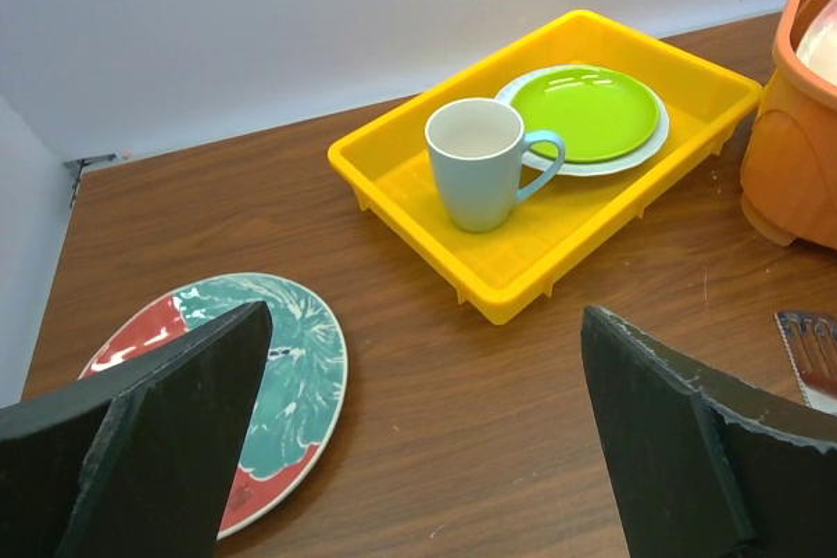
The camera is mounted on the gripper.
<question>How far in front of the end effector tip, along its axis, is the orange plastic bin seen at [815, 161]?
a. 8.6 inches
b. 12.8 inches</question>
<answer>a</answer>
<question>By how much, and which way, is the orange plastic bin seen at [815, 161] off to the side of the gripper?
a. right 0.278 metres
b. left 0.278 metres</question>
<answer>a</answer>
